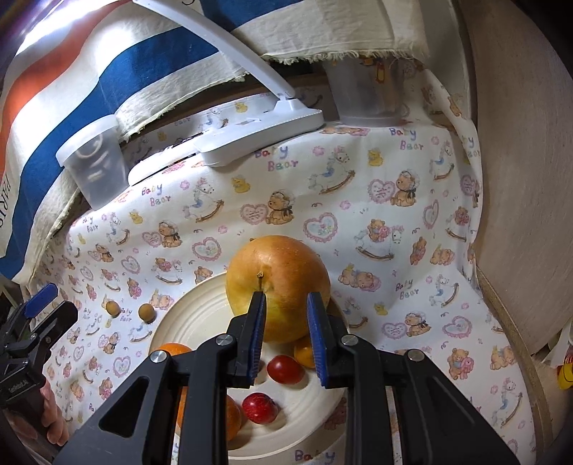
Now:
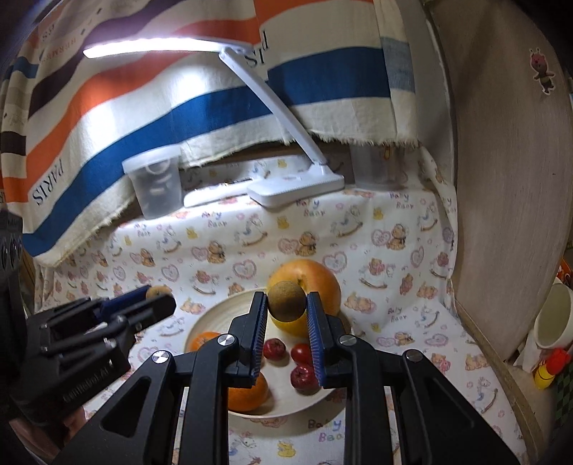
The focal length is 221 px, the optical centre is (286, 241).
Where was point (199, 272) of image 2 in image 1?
[158, 260]
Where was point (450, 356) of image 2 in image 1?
[473, 351]
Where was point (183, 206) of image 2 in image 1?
[128, 185]
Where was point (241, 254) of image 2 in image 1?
[198, 232]
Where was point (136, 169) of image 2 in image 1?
[68, 158]
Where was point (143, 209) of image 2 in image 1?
[88, 200]
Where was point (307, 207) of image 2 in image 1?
[271, 158]
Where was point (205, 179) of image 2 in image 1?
[154, 144]
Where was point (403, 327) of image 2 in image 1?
[415, 306]
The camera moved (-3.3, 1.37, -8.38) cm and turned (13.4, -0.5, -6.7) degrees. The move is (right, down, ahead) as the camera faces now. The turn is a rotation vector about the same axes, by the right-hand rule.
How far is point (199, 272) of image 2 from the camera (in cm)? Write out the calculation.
Same point in image 1: (158, 260)
Lens distortion: too large to triangulate
Depth by eye ≈ 32.8 cm
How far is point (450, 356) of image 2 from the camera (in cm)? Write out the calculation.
Same point in image 1: (473, 351)
Lens distortion: too large to triangulate
Depth by eye ≈ 18.6 cm
